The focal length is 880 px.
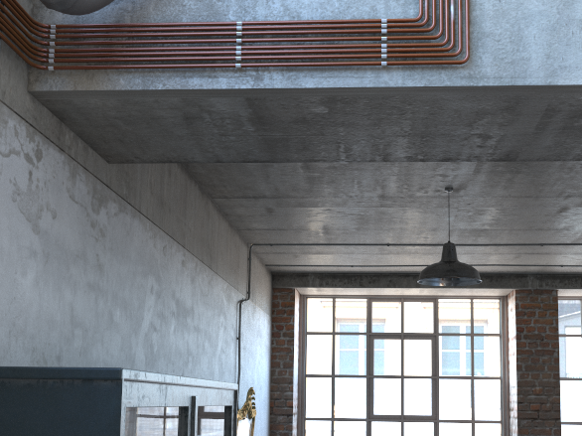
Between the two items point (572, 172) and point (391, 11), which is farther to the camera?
point (572, 172)

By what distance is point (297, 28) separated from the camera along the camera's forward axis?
3545 millimetres

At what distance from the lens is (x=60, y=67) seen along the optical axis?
360 cm

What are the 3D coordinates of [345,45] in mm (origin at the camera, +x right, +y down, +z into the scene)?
(214, -676, 3507)

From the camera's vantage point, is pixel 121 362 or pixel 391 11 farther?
pixel 121 362

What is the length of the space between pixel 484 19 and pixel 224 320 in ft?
16.9

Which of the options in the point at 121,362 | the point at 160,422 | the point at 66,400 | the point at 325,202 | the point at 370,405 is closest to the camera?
the point at 66,400

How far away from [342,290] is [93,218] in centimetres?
771

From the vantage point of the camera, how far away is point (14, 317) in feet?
11.3

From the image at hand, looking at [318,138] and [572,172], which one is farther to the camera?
[572,172]

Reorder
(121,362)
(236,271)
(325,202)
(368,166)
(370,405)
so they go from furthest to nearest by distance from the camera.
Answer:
1. (370,405)
2. (236,271)
3. (325,202)
4. (368,166)
5. (121,362)

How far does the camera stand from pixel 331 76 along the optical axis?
352 cm

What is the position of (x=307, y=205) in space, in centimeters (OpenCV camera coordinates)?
(14, -11, 771)

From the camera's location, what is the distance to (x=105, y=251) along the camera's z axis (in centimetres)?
462

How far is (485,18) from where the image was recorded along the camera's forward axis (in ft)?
11.5

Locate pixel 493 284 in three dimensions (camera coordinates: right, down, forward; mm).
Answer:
(2649, 871, 11446)

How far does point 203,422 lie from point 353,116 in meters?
1.66

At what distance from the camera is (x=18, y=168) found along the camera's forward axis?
3528 mm

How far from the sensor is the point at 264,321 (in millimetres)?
10974

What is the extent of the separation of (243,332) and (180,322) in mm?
3009

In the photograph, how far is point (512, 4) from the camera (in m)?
3.51

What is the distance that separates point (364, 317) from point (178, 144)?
841 cm

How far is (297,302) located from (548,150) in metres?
8.07
